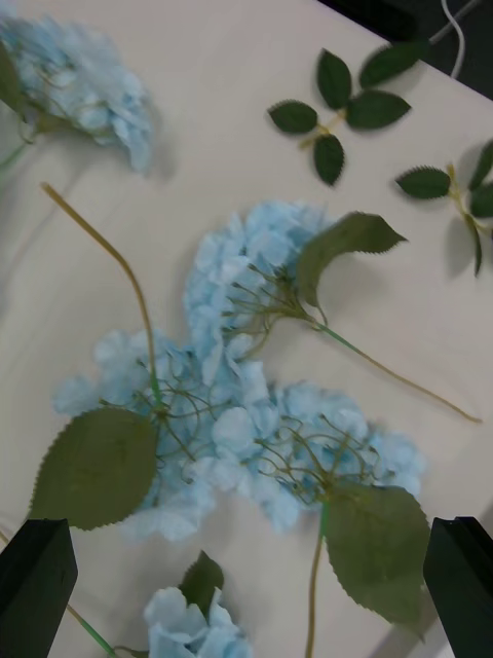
camera depth of the surface at 25,251: 40.8 cm
measured depth of the surface at 129,244: 39.4 cm
the surface at 137,629 camera distance: 38.0 cm
distance from camera to the surface at 137,208: 39.4 cm
